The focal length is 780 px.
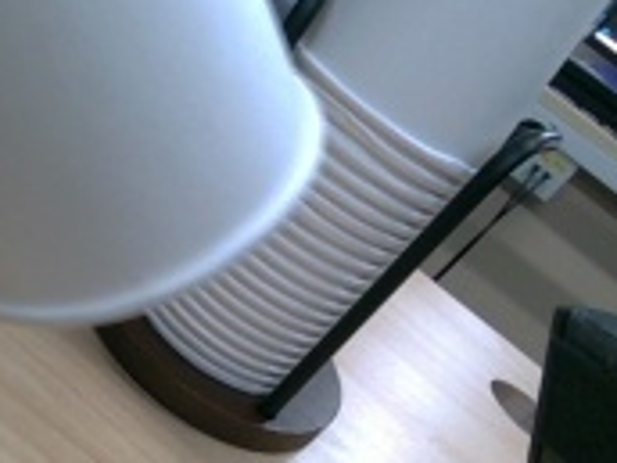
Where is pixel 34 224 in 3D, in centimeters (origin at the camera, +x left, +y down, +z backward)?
(4.0, -0.1, -10.9)

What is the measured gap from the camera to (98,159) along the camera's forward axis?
4.14 inches

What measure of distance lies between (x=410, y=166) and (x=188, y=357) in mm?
91

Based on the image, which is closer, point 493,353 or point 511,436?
point 511,436

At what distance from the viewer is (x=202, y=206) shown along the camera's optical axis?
11.6 cm

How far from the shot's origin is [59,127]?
3.97 inches

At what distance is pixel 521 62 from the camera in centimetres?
22.3

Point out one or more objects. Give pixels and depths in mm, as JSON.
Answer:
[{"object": "cup", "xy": [95, 87], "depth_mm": 100}]

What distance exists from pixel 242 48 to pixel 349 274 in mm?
134

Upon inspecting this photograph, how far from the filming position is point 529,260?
1592 mm

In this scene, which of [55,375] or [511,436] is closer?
[55,375]

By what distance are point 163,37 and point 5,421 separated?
133mm

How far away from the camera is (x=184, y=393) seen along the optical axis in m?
0.24

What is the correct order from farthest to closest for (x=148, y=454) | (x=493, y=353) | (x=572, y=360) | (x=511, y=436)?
(x=493, y=353), (x=511, y=436), (x=148, y=454), (x=572, y=360)

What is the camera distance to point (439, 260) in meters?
1.62

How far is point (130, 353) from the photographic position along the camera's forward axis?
0.24 m

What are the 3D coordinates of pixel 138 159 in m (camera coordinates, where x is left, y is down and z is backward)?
(0.024, -0.010, -0.108)

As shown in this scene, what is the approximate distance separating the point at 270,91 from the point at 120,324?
14.4 cm
